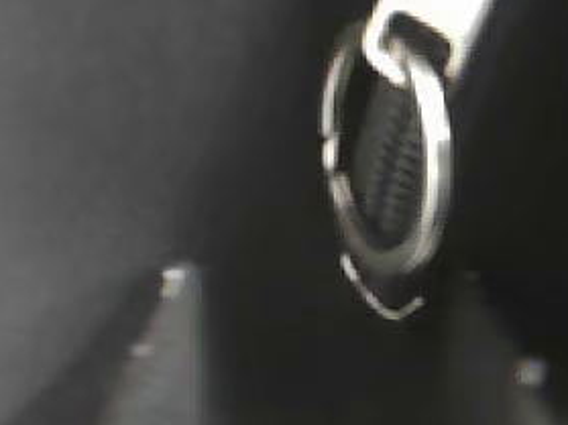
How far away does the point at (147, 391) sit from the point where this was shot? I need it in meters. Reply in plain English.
Measured from the camera, the point at (147, 391) is 0.093 meters away.
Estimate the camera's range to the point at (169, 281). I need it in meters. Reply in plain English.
The point at (169, 281) sits 0.114 meters from the camera.
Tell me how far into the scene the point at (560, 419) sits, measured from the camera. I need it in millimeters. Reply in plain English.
The distance between the lens and the point at (560, 419) is 87 millimeters.
